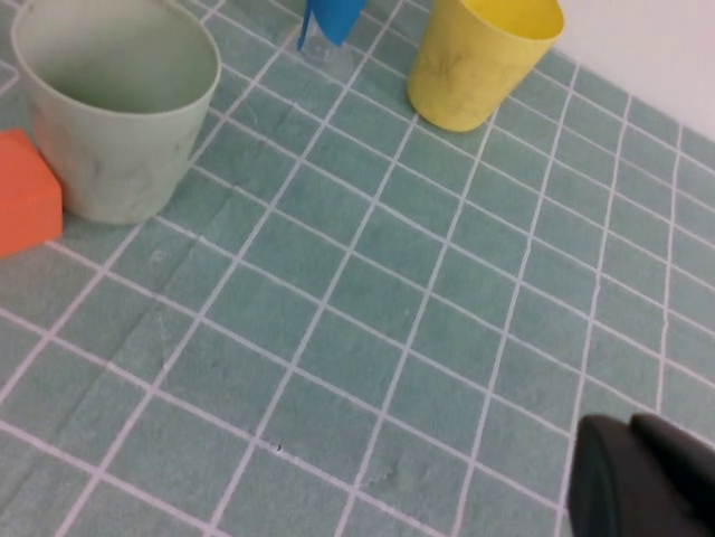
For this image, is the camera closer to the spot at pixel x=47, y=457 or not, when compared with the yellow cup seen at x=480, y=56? Yes
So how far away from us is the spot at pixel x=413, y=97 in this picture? Approximately 18.1 inches.
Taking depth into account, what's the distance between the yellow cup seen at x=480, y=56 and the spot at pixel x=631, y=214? 6.8 inches
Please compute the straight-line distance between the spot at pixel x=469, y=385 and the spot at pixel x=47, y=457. They're about 8.0 inches apart.
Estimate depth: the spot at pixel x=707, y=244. 19.6 inches from the camera.
